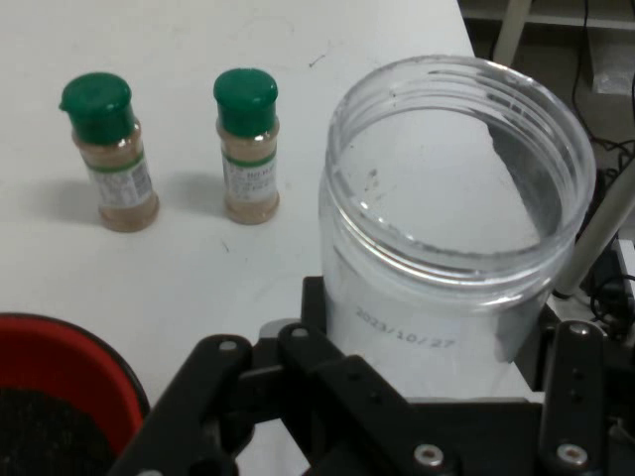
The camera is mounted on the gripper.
**Can you estimate how long the jar seen at (95, 99) is?**
10.4 cm

**Hey, how wide's the jar seen at (95, 99)?**
3.4 cm

**I need the actual distance from the red bowl seen at (50, 356) to the jar seen at (95, 99), not the on-screen one.**
13.5 cm

